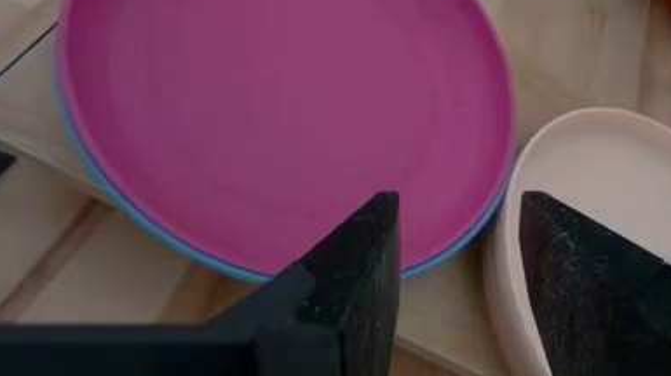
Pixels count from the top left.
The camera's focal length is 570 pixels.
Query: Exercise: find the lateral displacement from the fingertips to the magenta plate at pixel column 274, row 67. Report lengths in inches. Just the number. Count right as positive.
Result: -3.0
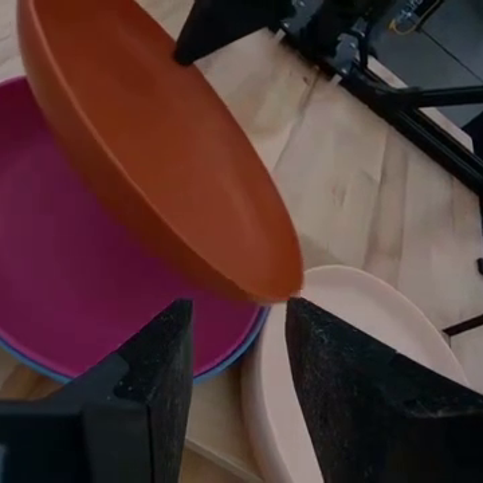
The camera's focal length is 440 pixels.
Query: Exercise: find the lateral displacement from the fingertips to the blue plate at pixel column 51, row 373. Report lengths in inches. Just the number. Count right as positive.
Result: -3.1
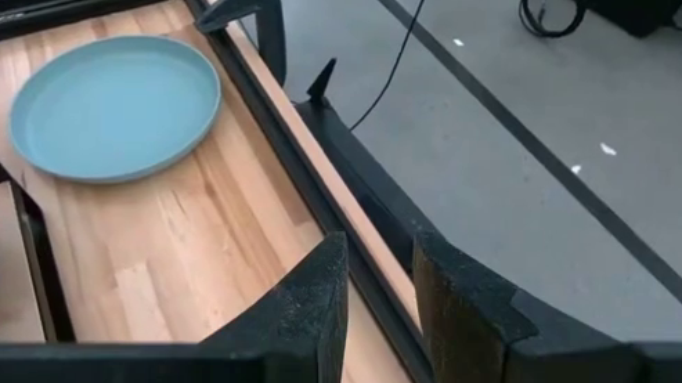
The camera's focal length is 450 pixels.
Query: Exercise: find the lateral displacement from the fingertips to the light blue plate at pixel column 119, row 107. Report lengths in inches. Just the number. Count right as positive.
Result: -8.9
